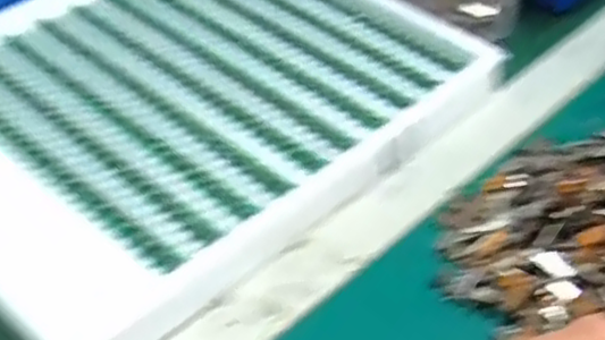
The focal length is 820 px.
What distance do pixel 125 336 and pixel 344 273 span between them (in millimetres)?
115

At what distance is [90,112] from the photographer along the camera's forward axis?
53.6 centimetres

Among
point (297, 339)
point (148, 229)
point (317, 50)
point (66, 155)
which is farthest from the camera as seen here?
point (317, 50)

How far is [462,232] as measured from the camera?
0.438 meters

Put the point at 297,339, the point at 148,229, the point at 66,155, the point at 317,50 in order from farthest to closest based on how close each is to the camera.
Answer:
the point at 317,50 → the point at 66,155 → the point at 148,229 → the point at 297,339

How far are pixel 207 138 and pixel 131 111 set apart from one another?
59 mm

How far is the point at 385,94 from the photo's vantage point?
1.718ft

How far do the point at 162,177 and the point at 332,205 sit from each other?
0.319 feet

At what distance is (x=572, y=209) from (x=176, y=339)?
0.209m

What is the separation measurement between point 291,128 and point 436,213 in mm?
108

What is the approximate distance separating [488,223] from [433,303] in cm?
5.6

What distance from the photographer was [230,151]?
0.495m

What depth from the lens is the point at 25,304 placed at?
0.415m

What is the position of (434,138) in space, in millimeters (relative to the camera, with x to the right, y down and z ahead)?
(80, -19, 496)

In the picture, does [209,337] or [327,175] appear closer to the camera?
[209,337]

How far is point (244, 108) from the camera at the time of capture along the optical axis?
1.724ft

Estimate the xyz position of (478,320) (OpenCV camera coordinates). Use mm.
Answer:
(88, 75, 399)

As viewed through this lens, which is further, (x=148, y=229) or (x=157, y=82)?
(x=157, y=82)

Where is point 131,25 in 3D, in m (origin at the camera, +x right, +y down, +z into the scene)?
(-0.116, -0.099, 0.609)

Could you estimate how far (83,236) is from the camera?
45.3cm

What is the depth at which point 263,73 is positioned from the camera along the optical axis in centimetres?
55.1

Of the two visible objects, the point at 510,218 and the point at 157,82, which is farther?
the point at 157,82

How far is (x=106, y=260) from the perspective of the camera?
1.438 ft
